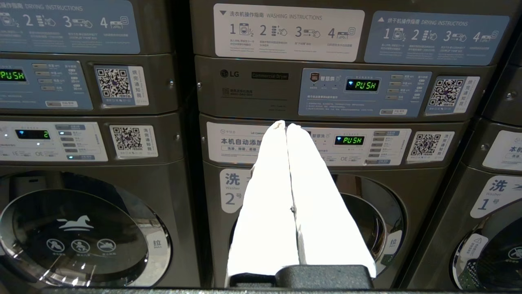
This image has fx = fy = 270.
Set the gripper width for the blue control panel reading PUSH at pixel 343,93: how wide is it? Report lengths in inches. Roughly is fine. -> 4 inches
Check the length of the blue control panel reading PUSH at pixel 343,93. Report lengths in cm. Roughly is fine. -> Looks like 28 centimeters.
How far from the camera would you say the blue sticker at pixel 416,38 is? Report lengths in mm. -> Somewhere near 528 millimeters.
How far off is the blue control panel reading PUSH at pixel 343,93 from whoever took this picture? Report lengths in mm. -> Looks like 575 millimeters.
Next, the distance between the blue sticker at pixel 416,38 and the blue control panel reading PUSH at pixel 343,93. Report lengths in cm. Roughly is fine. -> About 17 centimeters apart.
